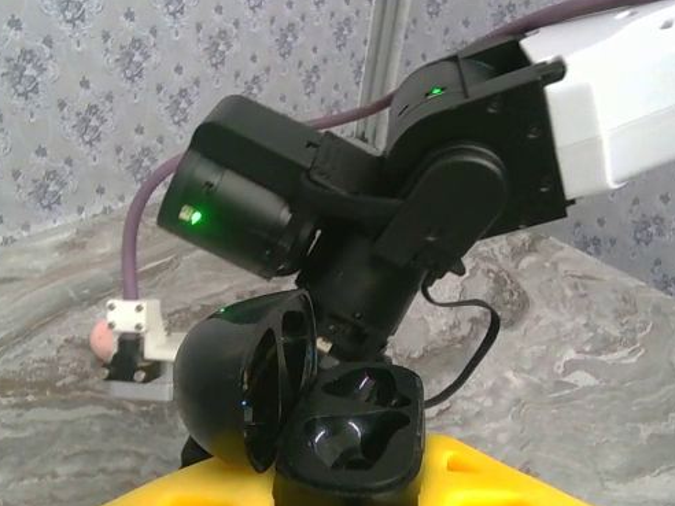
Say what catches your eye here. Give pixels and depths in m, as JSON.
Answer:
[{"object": "black charging case", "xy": [346, 488], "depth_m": 0.058}]

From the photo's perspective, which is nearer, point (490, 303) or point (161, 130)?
point (490, 303)

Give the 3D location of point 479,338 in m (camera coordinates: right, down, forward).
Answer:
(0.143, 0.086, 0.541)

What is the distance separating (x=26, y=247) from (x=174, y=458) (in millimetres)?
301

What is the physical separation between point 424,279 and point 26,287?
0.43 metres

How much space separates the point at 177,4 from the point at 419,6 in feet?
1.29

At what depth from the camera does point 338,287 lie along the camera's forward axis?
0.23 metres

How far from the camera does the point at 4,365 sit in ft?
1.43

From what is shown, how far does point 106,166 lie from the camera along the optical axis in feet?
2.03

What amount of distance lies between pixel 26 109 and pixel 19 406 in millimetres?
297

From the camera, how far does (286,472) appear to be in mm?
62

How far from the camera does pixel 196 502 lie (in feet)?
0.21

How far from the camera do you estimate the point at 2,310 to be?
480 mm

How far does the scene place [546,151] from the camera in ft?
0.65

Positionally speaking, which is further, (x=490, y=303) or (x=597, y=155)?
(x=490, y=303)

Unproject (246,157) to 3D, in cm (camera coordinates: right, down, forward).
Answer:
(-3.6, -3.8, 21.5)

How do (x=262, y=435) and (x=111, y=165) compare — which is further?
(x=111, y=165)

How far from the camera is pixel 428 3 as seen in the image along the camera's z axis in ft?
2.68
